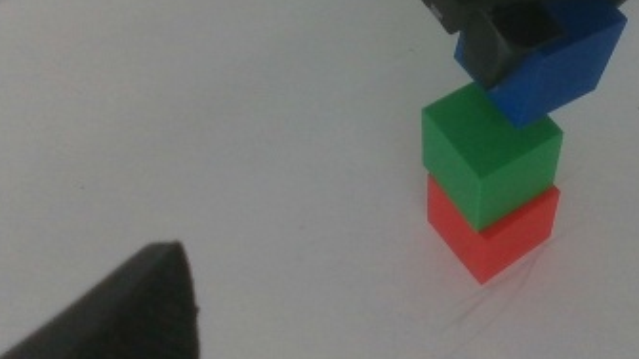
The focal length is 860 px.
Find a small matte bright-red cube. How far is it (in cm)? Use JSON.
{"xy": [489, 249], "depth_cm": 44.8}
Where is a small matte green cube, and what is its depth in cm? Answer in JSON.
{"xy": [489, 159], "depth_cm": 39.9}
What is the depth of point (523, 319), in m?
0.466
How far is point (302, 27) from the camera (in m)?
0.605
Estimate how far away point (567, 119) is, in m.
0.548
